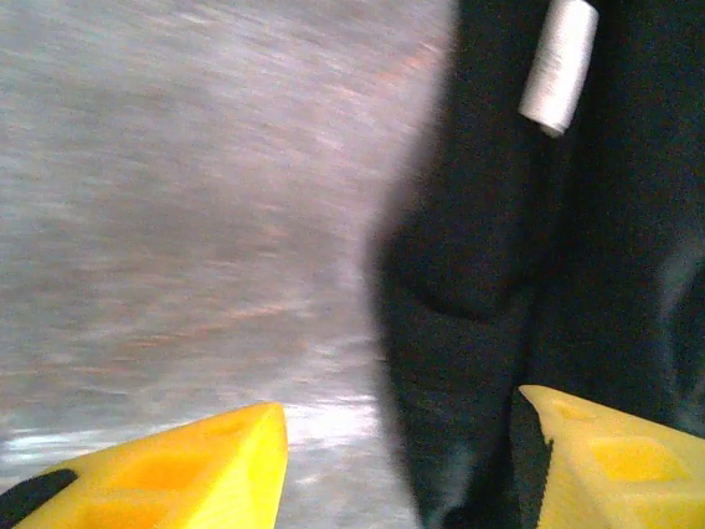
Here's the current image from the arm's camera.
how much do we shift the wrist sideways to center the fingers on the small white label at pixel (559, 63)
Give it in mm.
41 mm right.
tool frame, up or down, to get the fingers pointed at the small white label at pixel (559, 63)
Up.
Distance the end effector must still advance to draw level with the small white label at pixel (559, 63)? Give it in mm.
64 mm.
